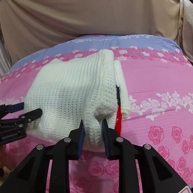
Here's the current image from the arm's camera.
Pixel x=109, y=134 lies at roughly 87 mm from the camera.
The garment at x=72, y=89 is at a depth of 157 mm.
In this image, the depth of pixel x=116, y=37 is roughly 475 mm.
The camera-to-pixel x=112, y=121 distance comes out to 126 mm.
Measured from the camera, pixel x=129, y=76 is 250 mm away.
